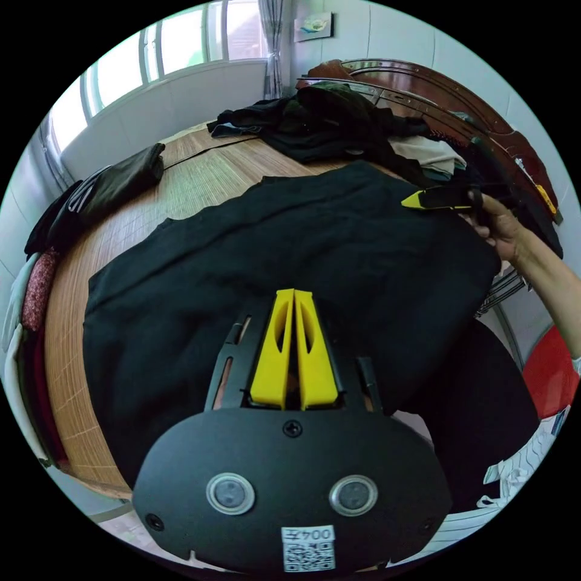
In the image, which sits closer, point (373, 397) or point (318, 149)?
point (373, 397)

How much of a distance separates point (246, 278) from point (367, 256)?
0.13 meters

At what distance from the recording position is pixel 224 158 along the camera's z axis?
1.078ft

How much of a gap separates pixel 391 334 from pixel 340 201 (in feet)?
0.61

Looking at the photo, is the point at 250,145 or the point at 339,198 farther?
the point at 250,145

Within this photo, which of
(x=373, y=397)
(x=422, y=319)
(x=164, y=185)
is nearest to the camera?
(x=373, y=397)

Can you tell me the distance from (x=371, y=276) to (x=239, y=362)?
0.475ft

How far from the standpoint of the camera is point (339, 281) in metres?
0.16

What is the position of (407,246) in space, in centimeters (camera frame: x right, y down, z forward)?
(14.2, -6.3, 17.9)

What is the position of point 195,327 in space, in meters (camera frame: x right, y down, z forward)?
(-0.087, 0.027, 0.137)

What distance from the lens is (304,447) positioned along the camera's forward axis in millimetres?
41

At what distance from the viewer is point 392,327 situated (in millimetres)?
138

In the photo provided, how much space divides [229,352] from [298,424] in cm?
4.6

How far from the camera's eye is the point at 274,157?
1.057ft

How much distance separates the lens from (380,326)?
0.461 ft

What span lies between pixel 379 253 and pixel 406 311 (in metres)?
0.07

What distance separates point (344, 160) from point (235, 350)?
0.47 m

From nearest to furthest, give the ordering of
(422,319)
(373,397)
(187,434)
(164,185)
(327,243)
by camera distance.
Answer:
(187,434), (373,397), (422,319), (327,243), (164,185)

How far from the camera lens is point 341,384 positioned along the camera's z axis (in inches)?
2.54

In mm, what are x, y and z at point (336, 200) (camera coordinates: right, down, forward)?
(62, -138, 218)

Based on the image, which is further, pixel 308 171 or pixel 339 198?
pixel 308 171

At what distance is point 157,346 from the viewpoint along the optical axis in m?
0.12

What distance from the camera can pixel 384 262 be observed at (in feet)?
0.55
